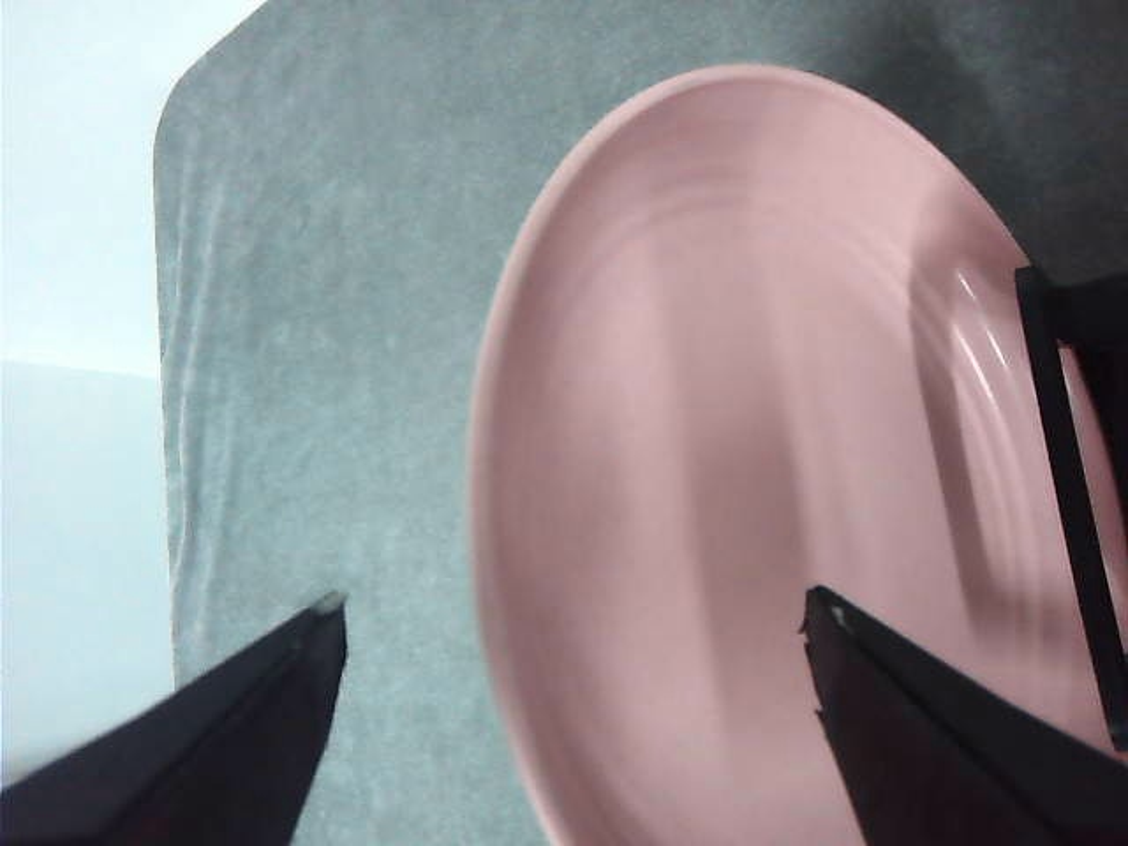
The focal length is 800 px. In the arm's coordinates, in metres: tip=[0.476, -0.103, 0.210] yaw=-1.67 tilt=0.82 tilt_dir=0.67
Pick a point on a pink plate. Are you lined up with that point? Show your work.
Pink plate: at (753, 392)
Going straight down, the gripper lands at: (914, 596)
Gap right in the picture ≈ -0.010 m
Gap up in the picture ≈ 0.053 m
Picture right, in the arm's axes = (cos(yaw), sin(yaw)) = (cos(-1.67), sin(-1.67)) = (-0.099, -0.995)
Picture up, in the arm's axes = (-sin(yaw), cos(yaw)) = (0.995, -0.099)
Move = gap right × picture right + gap up × picture up = -0.010 × (-0.099, -0.995) + 0.053 × (0.995, -0.099) = (0.054, 0.005) m
New position = tip + move = (0.476, -0.103) + (0.054, 0.005) = (0.530, -0.098) m
Distance to move = √(0.054² + 0.005²) = 0.054 m
Lined up (within 0.02 m)? 0.054 ≥ 0.02, so no
